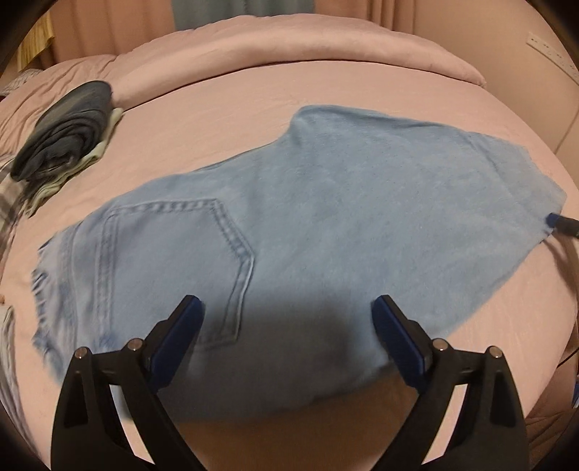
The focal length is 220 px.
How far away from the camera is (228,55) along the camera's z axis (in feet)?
1.13

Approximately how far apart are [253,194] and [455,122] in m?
0.37

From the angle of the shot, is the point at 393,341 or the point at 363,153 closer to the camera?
the point at 393,341

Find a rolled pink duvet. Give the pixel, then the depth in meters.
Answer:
[290, 47], 0.362 meters

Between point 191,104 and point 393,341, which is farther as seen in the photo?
point 191,104

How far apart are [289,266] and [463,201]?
0.18 m

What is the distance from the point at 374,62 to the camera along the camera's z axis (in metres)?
0.42

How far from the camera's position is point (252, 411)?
0.09 m

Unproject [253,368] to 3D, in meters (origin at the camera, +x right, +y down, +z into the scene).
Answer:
(-0.019, 0.073, 0.106)

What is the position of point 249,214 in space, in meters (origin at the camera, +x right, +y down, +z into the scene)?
(-0.028, -0.015, 0.155)

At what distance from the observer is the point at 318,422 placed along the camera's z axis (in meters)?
0.09

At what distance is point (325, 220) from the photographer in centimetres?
15.7

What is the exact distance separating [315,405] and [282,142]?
206 millimetres

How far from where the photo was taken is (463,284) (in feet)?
0.41

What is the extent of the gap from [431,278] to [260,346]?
0.12 meters

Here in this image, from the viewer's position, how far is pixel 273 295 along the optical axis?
0.421ft

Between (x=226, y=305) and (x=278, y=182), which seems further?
(x=278, y=182)

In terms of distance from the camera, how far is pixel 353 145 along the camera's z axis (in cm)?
19.7

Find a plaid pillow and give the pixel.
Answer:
[7, 188]
